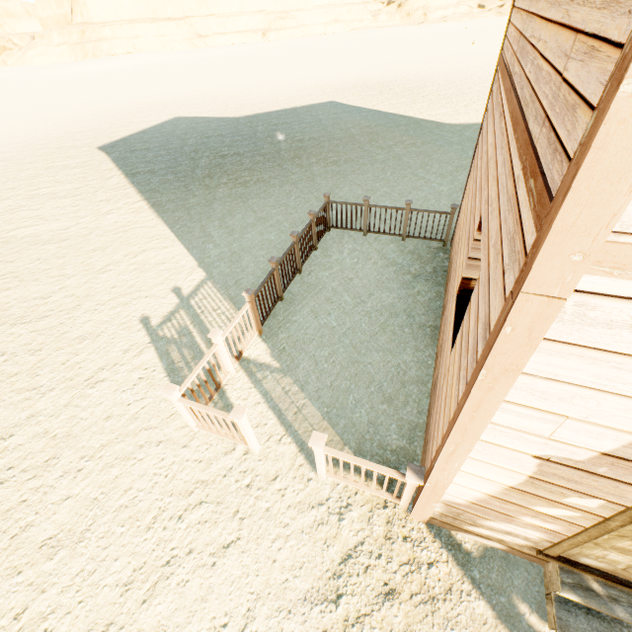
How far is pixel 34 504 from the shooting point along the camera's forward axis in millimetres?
4090

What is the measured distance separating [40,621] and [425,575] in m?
4.01

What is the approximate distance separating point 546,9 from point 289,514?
17.2 ft

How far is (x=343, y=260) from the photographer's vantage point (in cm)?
761

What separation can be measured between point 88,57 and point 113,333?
79845 mm

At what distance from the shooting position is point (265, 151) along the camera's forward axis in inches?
557

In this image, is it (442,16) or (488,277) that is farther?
(442,16)

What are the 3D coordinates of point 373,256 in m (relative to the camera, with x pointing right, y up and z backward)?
(1.40, 1.44, -7.64)

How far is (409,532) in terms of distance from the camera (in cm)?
360

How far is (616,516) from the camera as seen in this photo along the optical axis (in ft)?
7.24

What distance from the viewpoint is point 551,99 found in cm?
164

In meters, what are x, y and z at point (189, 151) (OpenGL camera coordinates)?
(-6.00, 7.77, -14.93)

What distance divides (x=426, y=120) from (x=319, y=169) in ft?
26.1

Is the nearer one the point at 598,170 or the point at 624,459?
the point at 598,170

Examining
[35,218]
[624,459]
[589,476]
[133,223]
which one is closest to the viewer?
[624,459]

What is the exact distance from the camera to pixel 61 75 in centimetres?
4675

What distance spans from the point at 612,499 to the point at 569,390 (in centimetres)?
119

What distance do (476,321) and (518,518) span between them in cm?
190

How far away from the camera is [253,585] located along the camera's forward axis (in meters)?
3.36

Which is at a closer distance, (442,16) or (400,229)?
(400,229)

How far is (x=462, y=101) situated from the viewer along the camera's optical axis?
18578 mm

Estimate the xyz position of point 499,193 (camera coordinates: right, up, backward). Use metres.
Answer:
(1.50, 1.01, -2.59)

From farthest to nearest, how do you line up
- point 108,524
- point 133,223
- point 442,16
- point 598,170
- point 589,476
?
point 442,16 → point 133,223 → point 108,524 → point 589,476 → point 598,170
